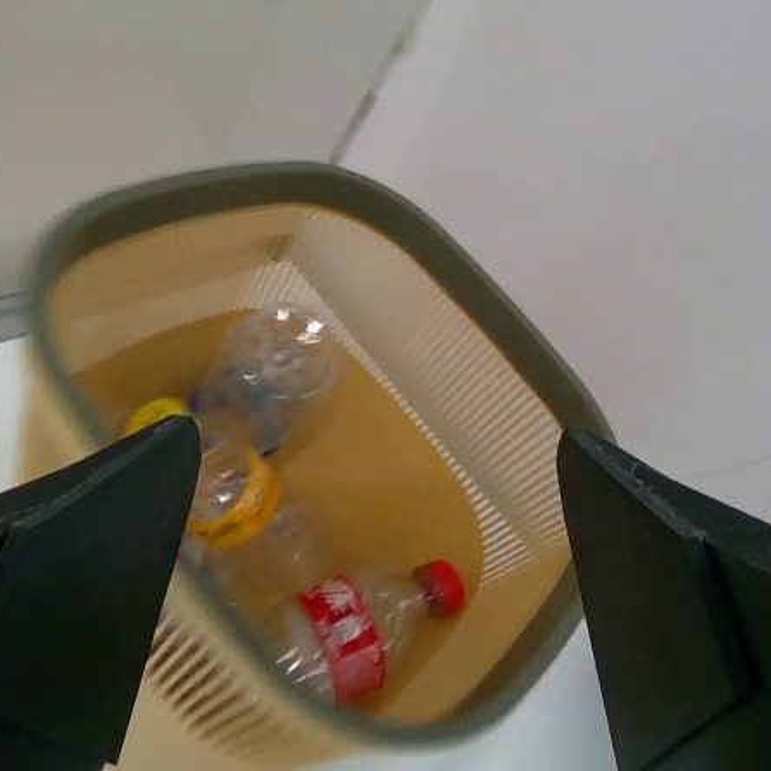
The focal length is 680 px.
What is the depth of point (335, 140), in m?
0.712
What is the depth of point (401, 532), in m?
0.438
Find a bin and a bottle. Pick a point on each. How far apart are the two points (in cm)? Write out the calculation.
Bin: at (454, 401), depth ≈ 41.1 cm
Bottle: at (338, 637), depth ≈ 33.4 cm
Gap across the image ≈ 12.9 cm
Depth gap = 41.1 − 33.4 = 7.7 cm
Distance = √(gap across the image² + depth gap²) = √(12.9² + 7.7²) = 15.0 cm
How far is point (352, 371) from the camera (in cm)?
44.7
